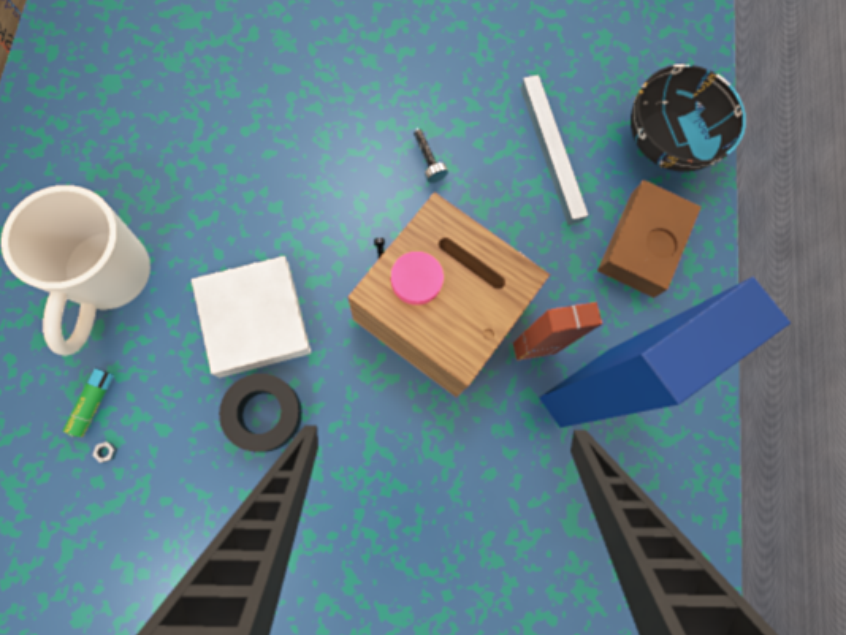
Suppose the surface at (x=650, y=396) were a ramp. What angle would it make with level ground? 90 deg.
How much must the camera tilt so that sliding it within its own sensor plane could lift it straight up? 74 deg.
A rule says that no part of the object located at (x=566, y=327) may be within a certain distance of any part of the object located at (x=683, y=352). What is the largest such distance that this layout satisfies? 2.1 centimetres.
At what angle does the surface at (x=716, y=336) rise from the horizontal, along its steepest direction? 0 deg.
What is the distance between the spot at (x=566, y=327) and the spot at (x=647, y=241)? 15.6 centimetres.
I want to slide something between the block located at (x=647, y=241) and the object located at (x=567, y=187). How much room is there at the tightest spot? 2.8 centimetres.
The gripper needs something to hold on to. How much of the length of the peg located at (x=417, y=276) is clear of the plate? 0.9 centimetres.
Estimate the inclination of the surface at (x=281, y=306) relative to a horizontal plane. 0 deg.
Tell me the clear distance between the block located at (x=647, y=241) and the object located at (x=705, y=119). 2.0 centimetres.
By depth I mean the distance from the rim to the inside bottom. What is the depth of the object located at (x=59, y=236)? 6.1 centimetres.
